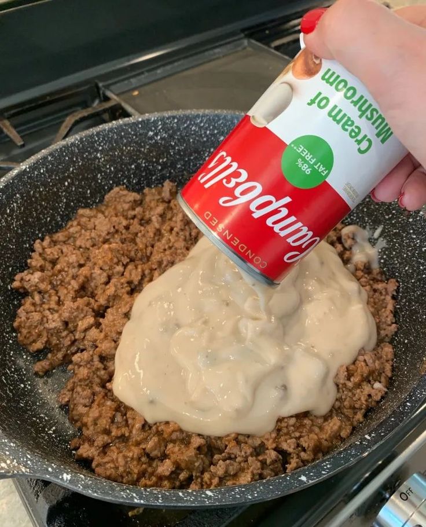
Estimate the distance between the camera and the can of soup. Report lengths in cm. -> 33.8cm
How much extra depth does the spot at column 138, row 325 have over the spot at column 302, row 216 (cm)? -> 8.0cm
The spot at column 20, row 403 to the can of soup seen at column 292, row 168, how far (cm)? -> 19.7cm
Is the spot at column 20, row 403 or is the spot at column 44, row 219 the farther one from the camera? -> The spot at column 44, row 219
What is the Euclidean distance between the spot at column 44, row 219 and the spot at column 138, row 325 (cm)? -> 10.4cm
